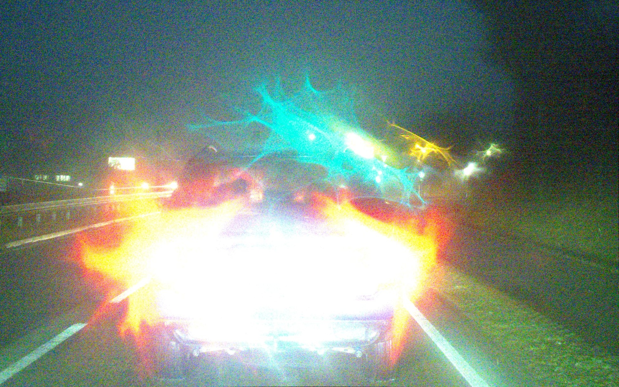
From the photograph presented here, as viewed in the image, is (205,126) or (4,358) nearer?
(205,126)

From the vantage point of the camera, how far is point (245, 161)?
7.50 m

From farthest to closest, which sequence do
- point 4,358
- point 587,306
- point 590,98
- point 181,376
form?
1. point 590,98
2. point 587,306
3. point 4,358
4. point 181,376

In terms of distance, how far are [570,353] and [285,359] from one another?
9.68 feet

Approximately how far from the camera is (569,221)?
95.6 ft

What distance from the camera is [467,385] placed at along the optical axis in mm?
8201

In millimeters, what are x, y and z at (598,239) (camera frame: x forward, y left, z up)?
(25082, -6611, -1119)

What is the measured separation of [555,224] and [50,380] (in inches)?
909

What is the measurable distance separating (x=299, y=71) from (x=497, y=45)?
4232cm

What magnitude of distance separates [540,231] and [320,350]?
76.5 ft

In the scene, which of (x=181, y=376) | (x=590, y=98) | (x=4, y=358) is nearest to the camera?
(x=181, y=376)

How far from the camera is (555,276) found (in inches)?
642

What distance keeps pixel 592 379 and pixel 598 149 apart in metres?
25.2

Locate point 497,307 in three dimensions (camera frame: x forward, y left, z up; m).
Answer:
(12.18, -2.09, -1.29)

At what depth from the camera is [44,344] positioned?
9922 mm

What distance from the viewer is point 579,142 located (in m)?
32.9

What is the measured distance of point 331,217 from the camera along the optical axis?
7.32 metres

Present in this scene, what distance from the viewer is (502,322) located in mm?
10840

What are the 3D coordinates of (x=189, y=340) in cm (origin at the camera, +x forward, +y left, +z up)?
(733, 78, -100)

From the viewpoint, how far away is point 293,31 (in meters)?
7.06

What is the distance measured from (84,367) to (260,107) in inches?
115

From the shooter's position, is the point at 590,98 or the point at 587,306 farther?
the point at 590,98

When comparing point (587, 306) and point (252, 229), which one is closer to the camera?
point (252, 229)
